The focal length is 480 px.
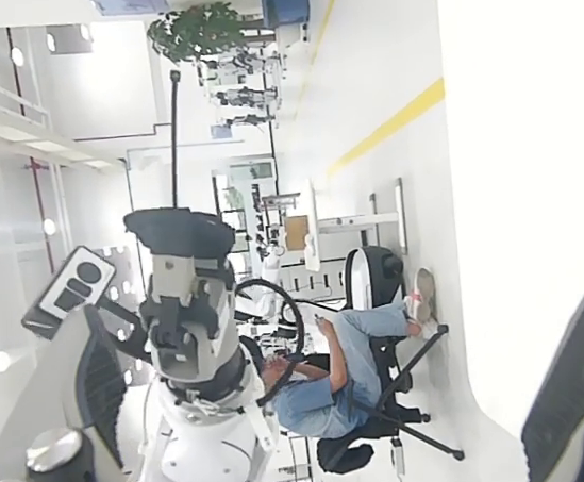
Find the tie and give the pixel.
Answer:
(177, 145)

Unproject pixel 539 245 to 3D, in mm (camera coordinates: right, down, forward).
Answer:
(236, 6, 430)

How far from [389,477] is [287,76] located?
499.0cm

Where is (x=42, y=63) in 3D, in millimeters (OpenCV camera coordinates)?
(-3378, -2385, 6979)

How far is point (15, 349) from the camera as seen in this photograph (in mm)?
5901

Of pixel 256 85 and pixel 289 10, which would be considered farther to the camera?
pixel 256 85

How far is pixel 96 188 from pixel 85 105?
1.149m

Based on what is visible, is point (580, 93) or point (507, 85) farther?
point (507, 85)

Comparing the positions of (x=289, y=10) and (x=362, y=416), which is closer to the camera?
(x=362, y=416)

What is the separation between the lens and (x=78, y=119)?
278.58 inches

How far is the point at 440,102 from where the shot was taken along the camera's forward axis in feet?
7.214

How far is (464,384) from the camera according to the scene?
225.4cm

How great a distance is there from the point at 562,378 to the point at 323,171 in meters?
5.255

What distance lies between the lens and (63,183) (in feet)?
23.577

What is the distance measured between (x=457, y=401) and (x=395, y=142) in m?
1.577

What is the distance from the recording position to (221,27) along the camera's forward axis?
5.489 meters

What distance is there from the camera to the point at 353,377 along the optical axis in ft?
7.992

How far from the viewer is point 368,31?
3.273m
